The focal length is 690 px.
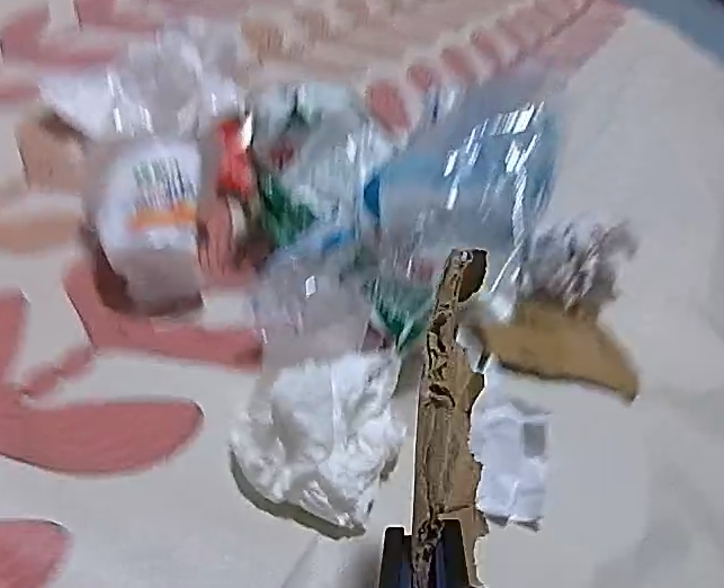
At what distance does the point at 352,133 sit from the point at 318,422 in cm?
14.7

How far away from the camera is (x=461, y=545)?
0.107 meters

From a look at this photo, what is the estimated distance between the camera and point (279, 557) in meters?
0.205

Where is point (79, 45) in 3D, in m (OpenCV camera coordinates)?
(-0.195, -0.175, 0.429)

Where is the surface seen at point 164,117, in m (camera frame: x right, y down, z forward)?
(-0.109, -0.099, 0.366)

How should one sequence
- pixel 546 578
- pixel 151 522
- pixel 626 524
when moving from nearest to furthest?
pixel 151 522 < pixel 546 578 < pixel 626 524

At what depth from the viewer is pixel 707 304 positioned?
42.8 cm

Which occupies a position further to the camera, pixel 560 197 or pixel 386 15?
pixel 386 15

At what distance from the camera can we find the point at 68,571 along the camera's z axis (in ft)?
0.577

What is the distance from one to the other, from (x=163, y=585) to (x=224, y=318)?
120mm

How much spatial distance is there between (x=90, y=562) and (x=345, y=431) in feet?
0.296

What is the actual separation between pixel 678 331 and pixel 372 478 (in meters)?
0.255

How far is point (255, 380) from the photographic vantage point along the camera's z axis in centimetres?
25.2

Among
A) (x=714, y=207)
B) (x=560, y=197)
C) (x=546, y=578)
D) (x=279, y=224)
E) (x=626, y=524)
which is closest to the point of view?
(x=546, y=578)

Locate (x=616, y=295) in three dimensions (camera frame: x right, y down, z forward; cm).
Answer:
(15.0, -0.1, 39.0)

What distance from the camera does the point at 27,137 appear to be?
1.129 ft

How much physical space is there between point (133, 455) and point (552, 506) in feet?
0.529

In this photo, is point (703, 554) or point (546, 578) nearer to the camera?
point (546, 578)

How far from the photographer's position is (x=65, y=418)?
0.701 ft

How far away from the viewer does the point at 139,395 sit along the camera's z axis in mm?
231

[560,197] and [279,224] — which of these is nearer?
[279,224]

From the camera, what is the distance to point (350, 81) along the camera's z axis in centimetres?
49.5

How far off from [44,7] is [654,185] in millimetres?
504
